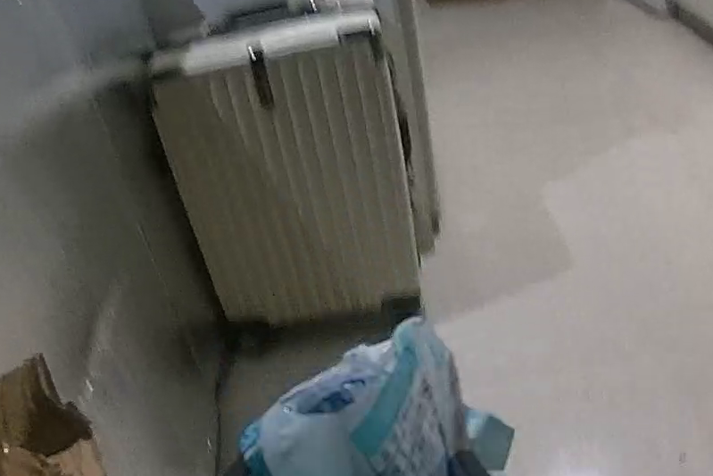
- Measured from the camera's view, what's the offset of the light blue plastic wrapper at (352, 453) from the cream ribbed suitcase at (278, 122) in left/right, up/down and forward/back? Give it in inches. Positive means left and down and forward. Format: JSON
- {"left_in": -4.8, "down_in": 11.0, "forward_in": -31.6}
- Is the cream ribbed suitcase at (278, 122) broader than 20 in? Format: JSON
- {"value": false}
